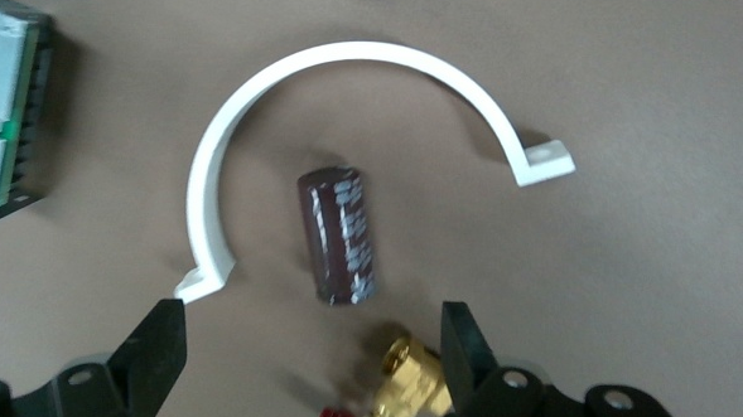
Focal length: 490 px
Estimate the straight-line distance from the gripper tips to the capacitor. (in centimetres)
6.6 cm
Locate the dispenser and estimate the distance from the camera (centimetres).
Dispenser not visible
